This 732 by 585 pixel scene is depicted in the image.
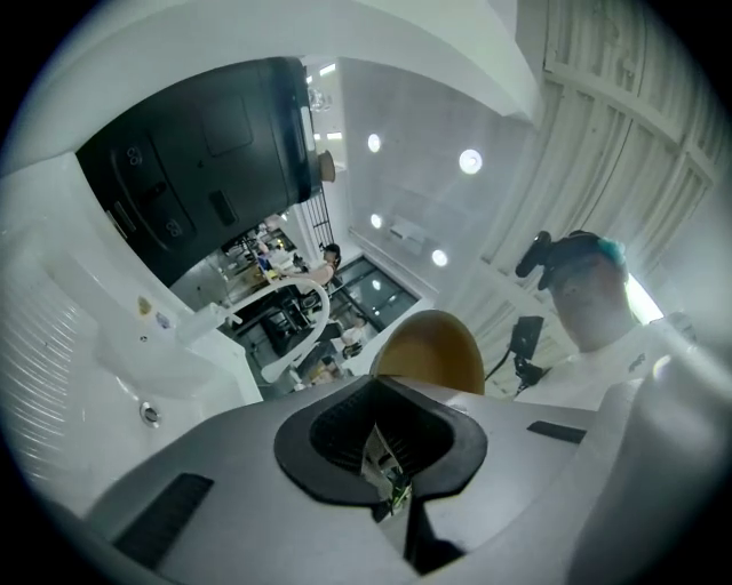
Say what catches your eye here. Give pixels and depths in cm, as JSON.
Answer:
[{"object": "bowl", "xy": [432, 349], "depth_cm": 14.5}]

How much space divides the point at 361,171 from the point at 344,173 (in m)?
0.857

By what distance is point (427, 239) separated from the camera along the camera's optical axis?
4104 millimetres

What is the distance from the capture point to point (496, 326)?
2096mm

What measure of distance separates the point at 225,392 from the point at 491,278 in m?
2.341

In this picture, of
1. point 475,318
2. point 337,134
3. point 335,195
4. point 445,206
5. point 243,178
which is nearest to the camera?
point 243,178

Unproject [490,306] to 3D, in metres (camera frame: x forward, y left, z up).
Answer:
(2.046, -1.584, -0.186)

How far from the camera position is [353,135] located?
153.01 inches

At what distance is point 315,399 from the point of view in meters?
0.073

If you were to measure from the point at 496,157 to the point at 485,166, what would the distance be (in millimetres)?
258

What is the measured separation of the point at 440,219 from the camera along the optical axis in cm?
352.2

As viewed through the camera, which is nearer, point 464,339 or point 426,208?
point 464,339

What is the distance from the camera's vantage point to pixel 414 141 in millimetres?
2901

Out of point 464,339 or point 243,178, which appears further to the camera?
point 243,178

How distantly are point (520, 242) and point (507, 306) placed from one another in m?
0.825

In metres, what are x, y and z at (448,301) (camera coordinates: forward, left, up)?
(2.480, -1.173, -0.125)

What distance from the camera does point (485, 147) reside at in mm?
2032

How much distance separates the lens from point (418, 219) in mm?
4001
